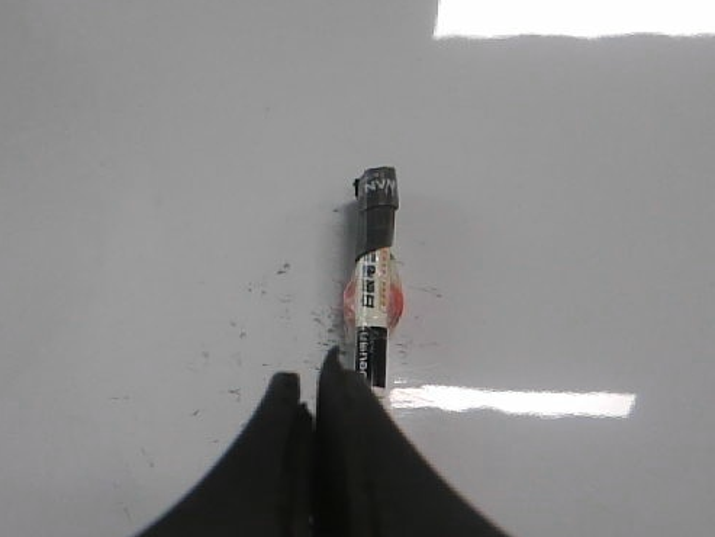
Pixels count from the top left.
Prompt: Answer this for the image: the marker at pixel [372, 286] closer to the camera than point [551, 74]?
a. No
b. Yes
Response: b

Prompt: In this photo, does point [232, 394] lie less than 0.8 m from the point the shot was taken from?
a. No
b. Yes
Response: b

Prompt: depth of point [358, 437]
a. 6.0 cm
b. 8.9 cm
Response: b

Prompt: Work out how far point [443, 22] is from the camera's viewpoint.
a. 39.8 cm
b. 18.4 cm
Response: a

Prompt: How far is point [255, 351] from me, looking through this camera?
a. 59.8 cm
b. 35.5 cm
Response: b

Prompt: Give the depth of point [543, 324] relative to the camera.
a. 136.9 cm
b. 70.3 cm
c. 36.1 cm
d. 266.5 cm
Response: c

